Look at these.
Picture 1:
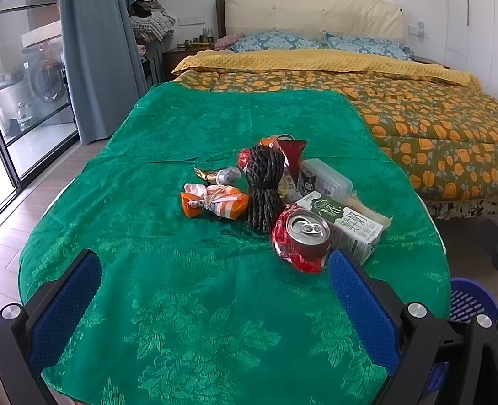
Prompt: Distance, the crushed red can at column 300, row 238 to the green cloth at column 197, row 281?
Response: ~12.6 cm.

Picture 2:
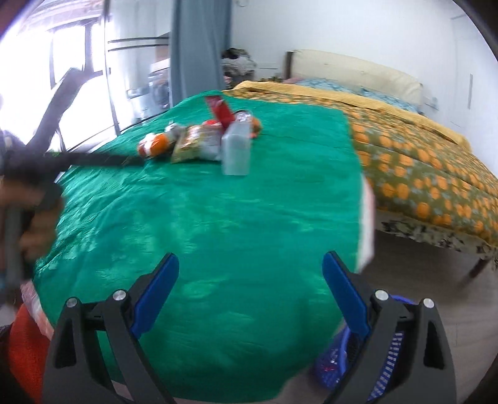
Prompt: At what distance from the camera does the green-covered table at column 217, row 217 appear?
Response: ~19.2 cm.

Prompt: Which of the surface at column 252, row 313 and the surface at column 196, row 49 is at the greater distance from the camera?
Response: The surface at column 196, row 49.

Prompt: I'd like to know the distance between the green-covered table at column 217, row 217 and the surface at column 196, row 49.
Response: ~199.7 cm.

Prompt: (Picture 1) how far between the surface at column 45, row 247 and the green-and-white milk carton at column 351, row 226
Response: ~42.0 cm.

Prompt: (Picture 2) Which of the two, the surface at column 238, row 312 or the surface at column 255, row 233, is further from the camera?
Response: The surface at column 255, row 233.

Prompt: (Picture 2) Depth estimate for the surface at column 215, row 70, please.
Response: ~164.4 cm.

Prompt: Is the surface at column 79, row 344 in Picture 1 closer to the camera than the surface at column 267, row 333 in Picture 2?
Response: No.

